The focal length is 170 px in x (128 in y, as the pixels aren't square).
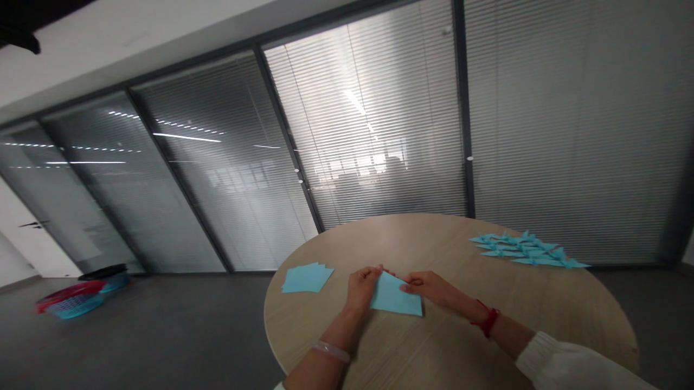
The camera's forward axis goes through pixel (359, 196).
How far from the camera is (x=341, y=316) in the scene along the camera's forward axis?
328 mm

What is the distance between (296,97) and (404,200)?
1147 millimetres

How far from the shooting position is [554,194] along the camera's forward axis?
1016 millimetres

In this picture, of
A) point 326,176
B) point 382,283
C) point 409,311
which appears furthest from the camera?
point 326,176

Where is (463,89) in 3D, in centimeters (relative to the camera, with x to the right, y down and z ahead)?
(55.2, -74.9, 91.6)

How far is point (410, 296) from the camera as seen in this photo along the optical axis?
1.159 ft

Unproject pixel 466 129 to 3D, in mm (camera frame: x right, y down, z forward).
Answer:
(626, -517, 1011)

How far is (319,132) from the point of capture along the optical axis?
45.36 inches

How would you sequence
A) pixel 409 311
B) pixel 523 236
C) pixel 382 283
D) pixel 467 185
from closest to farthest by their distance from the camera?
pixel 409 311 → pixel 382 283 → pixel 523 236 → pixel 467 185

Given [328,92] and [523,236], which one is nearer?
[523,236]

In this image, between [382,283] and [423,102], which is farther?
[423,102]

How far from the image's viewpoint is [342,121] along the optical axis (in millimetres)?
1102

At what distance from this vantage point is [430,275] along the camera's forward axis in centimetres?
34.6

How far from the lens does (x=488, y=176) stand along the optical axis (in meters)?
1.085

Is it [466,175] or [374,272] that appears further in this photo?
[466,175]

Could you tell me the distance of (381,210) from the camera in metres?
1.271

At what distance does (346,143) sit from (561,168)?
4.104 feet

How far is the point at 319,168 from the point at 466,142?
0.983m

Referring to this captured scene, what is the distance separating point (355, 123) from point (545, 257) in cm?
116.2

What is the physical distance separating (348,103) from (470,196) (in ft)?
3.633

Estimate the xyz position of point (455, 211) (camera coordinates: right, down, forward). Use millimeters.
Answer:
(664, 140, 1194)

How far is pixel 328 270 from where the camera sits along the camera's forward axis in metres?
0.542

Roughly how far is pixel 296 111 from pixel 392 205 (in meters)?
1.079
